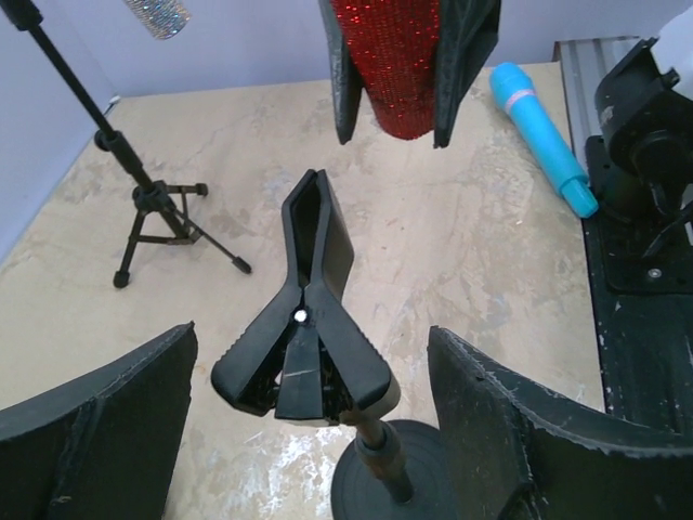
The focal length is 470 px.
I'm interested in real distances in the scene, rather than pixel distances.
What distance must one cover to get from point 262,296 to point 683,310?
379 millimetres

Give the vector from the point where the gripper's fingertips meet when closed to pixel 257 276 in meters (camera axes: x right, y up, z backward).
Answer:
(-0.086, 0.007, -0.356)

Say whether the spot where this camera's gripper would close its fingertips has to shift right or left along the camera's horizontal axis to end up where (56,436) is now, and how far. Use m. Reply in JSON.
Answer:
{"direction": "left", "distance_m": 0.034}

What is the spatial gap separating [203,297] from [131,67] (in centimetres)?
51.8

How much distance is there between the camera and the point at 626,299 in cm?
40.1

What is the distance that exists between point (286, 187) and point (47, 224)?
0.350 metres

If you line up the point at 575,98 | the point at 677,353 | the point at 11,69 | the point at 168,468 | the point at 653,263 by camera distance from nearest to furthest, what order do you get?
the point at 168,468
the point at 677,353
the point at 653,263
the point at 575,98
the point at 11,69

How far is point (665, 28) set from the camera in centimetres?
33.4

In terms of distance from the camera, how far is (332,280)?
14.4 cm

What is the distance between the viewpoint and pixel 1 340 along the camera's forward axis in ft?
1.712

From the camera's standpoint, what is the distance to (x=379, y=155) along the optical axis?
0.582m

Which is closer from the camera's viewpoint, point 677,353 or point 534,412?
point 534,412

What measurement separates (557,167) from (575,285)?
0.423 feet

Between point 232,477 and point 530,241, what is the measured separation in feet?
1.147

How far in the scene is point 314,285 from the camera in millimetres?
134

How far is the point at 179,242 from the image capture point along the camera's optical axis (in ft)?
1.733

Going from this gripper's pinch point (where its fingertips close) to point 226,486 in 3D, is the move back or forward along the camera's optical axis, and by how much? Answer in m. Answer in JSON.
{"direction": "forward", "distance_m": 0.228}

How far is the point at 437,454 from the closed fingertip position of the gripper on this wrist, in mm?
248

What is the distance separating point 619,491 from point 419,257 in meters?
0.429

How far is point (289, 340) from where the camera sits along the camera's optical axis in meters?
0.132

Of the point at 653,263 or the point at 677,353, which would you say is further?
the point at 653,263

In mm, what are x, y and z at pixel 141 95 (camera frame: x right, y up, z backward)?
(-375, 300, -840)

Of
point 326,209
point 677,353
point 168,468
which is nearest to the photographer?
point 168,468

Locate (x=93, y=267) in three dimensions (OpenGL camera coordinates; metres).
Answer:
(-0.313, -0.009, -0.565)

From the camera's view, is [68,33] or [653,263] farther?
[68,33]

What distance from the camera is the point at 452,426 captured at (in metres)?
0.118

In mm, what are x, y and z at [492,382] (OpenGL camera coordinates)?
(31, -26, -98)
